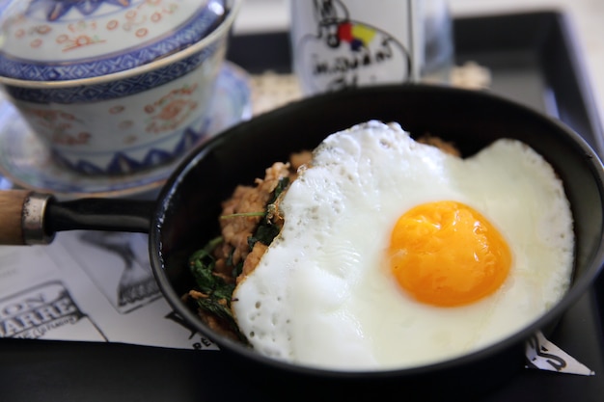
- How wide is the fried egg seen at (408, 254), for grasping purposes? Report lengths in centimetres.
- 11.2 centimetres
- What's the actual width across the egg yolk seen at (448, 254)? Report lengths in centimetres.
- 3.9 centimetres
- If you measured straight from the egg yolk seen at (448, 254) to the fried egg seen at (408, 254) with a ruler, what would you get? Report lengths in centimetres.
- 1.3 centimetres
